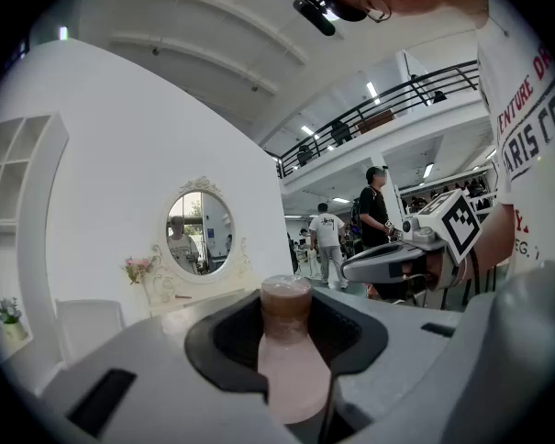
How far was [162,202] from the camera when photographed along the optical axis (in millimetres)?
715

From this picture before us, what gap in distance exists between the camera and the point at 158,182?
70.6 centimetres

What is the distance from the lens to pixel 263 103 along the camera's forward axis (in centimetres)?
394.2

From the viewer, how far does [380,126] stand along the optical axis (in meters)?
2.00

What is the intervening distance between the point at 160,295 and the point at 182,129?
1177mm

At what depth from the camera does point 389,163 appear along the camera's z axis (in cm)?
253.8

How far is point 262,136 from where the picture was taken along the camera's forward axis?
14.803 feet

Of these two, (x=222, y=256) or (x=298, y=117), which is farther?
(x=298, y=117)

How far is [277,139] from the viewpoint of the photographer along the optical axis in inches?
193.99

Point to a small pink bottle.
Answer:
(289, 365)

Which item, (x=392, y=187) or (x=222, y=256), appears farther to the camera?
(x=392, y=187)

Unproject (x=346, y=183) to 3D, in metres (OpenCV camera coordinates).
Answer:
(2.187, -1.218, 4.049)

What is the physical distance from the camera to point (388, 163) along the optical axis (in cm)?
255.0

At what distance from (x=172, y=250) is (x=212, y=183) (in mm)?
537

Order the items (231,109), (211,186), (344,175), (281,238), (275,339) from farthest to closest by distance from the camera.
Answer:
(231,109) > (344,175) > (281,238) > (211,186) > (275,339)

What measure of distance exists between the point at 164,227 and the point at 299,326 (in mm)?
929

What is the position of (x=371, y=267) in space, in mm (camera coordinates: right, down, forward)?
(119, 58, 150)

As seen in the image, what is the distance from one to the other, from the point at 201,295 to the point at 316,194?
4.61 metres
